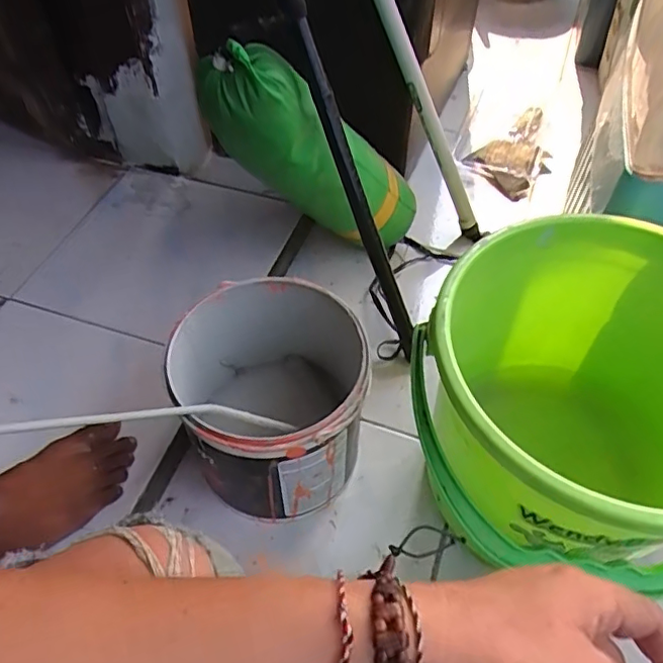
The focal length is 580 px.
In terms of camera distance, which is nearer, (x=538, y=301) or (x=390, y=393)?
(x=538, y=301)

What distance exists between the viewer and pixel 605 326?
61.2cm

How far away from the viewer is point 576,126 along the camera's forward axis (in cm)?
115.4

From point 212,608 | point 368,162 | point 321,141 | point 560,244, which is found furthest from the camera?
point 368,162

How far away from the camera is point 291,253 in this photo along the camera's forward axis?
877mm

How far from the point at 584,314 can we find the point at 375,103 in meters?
0.46

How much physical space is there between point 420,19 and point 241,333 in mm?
523

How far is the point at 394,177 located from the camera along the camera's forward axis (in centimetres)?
81.0

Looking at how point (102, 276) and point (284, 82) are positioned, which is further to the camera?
point (102, 276)

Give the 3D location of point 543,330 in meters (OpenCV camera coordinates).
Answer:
(0.228, -0.001, 0.625)

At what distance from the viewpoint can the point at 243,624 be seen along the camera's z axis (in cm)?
20.6

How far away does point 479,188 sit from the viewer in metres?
1.00

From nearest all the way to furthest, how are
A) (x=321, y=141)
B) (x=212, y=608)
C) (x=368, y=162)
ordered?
(x=212, y=608)
(x=321, y=141)
(x=368, y=162)

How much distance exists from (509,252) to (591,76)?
1.03m

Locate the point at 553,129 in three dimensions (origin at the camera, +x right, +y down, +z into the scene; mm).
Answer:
(428, -389, 1120)

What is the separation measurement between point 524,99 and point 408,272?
0.55m

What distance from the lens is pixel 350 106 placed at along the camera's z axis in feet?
2.78

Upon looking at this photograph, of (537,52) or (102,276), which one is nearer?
(102,276)

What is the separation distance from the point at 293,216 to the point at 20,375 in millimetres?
434

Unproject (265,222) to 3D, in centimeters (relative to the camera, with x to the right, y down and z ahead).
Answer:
(-10.0, -16.5, 88.0)

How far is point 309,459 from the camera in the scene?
508 millimetres

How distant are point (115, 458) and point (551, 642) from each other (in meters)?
0.50

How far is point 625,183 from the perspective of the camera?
1.940 ft
